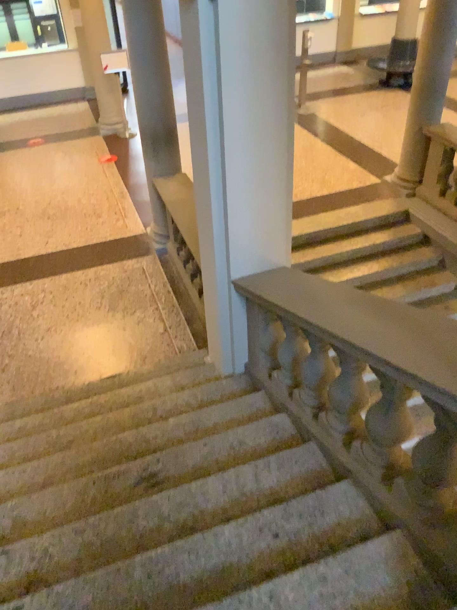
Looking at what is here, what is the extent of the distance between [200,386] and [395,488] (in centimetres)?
191

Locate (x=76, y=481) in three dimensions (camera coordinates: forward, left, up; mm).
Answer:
(2682, 804, -971)

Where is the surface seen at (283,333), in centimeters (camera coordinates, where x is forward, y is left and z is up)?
(301, -33, -21)

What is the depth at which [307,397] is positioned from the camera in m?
2.69

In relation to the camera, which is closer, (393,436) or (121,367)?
(393,436)

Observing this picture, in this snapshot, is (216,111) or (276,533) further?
(216,111)

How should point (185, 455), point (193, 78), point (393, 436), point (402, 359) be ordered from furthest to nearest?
1. point (185, 455)
2. point (193, 78)
3. point (393, 436)
4. point (402, 359)

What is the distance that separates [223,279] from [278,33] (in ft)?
4.42

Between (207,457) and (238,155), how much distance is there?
1604 millimetres

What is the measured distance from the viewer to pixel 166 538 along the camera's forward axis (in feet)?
6.98

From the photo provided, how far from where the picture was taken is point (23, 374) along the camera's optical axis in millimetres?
4324

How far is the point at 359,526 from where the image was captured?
2.00 metres

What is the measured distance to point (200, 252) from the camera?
3.47m

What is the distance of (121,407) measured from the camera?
11.6 feet

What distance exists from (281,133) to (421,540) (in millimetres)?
1932

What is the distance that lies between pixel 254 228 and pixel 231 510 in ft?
4.92

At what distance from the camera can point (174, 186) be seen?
193 inches

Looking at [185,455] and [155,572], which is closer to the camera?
[155,572]

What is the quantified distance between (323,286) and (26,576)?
6.05 feet

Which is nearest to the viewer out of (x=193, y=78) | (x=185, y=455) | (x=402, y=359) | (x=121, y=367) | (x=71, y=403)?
(x=402, y=359)

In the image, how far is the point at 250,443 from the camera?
2.78m

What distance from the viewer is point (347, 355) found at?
185 cm

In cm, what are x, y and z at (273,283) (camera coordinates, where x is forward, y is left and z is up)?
(271, -25, 8)
